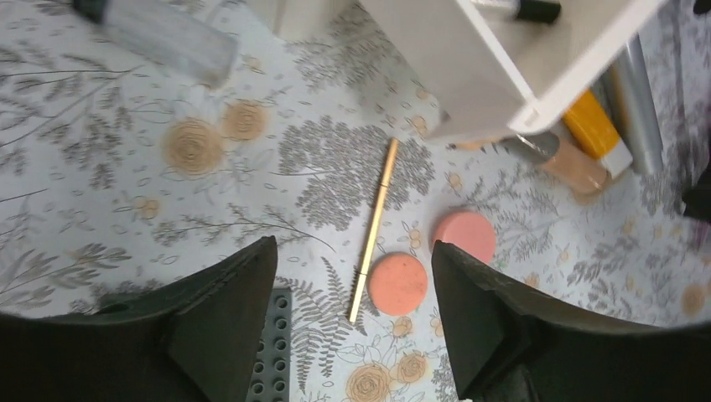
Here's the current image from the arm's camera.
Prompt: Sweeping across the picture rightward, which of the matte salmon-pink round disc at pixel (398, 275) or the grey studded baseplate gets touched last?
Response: The matte salmon-pink round disc.

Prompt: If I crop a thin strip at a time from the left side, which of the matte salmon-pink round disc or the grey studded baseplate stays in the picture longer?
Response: The matte salmon-pink round disc.

